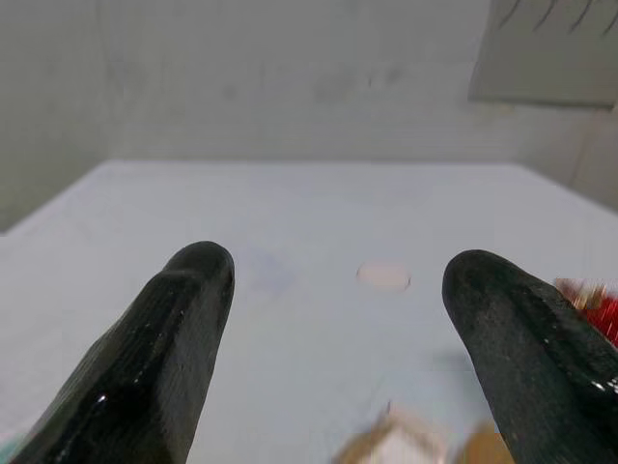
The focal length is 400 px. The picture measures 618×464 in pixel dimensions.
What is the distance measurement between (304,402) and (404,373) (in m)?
0.07

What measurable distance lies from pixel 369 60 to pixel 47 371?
76.4 centimetres

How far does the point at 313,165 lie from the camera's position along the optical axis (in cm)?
83.2

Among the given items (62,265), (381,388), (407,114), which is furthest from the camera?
(407,114)

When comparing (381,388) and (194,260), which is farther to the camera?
(381,388)

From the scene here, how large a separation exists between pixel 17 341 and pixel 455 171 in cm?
78.1

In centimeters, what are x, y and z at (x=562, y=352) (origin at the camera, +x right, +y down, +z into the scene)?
(4.0, 1.9, 6.1)

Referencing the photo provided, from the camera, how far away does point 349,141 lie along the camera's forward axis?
0.84 m

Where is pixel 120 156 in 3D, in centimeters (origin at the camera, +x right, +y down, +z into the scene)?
(-37.8, -15.1, 79.3)

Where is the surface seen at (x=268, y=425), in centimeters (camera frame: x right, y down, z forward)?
(-2.1, 10.8, 21.8)

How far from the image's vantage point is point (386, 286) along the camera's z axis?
14.05 inches

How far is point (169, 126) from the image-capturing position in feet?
2.58

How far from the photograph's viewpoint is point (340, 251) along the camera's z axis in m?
0.41

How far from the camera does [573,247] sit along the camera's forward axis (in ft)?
1.49

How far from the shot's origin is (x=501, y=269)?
0.08 m

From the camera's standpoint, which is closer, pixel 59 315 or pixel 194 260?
pixel 194 260

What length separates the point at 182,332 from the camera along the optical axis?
66 millimetres

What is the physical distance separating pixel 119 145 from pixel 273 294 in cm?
61.0

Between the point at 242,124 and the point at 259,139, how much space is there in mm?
45

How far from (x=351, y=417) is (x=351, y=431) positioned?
0.034 feet

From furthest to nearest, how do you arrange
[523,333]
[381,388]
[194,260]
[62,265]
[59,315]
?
[62,265]
[59,315]
[381,388]
[194,260]
[523,333]

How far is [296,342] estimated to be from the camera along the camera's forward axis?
0.925ft
